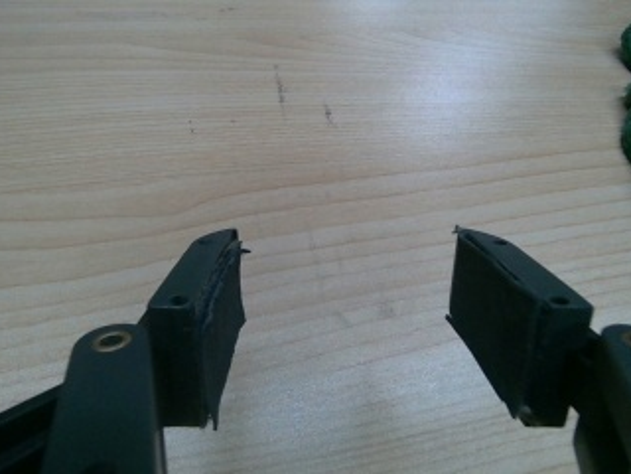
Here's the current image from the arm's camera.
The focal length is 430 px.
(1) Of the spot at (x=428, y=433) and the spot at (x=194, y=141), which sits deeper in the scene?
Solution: the spot at (x=194, y=141)
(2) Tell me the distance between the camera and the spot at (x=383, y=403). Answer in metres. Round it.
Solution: 0.13 metres
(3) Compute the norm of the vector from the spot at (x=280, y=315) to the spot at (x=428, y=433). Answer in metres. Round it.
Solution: 0.06 metres
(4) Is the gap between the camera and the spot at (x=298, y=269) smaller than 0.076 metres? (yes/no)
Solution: no
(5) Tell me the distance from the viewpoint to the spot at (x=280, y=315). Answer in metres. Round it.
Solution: 0.15 metres
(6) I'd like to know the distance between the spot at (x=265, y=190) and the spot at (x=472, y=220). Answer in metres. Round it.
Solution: 0.09 metres
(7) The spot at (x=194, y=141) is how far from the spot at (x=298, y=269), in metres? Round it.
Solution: 0.08 metres
